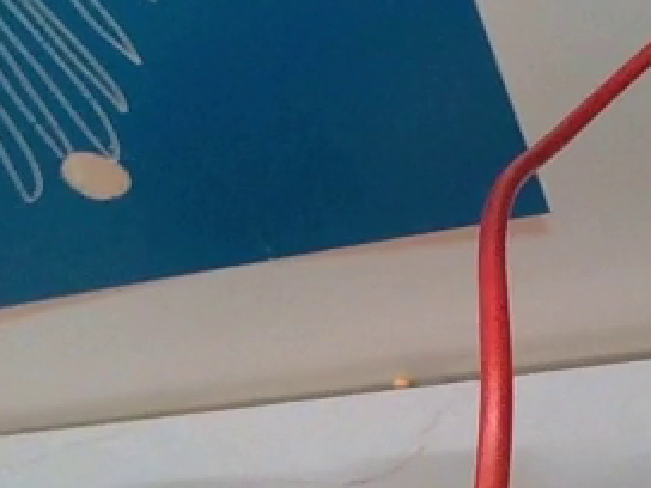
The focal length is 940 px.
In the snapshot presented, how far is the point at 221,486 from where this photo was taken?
2.072 ft

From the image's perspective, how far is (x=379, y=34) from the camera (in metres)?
0.42

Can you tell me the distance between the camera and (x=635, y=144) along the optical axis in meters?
0.45

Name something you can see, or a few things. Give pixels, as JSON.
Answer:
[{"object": "single red cable", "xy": [501, 348]}]

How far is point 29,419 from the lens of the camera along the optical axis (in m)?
0.75

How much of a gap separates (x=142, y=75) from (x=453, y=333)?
24.5cm

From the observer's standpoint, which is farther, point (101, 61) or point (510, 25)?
point (101, 61)

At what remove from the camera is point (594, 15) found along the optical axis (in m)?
0.40

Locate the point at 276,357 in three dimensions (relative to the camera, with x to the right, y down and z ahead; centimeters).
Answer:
(-3.1, 7.7, 63.8)

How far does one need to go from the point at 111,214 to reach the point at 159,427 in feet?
0.67

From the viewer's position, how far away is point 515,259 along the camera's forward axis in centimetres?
52.7

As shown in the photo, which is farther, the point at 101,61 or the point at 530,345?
the point at 530,345

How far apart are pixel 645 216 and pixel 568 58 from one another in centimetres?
11.3

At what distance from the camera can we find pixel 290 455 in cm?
62.5

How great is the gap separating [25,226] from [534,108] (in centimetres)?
30.0

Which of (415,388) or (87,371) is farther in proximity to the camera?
(87,371)

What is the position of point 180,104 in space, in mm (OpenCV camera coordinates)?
(-67, -66, 475)

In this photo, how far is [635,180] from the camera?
0.47m
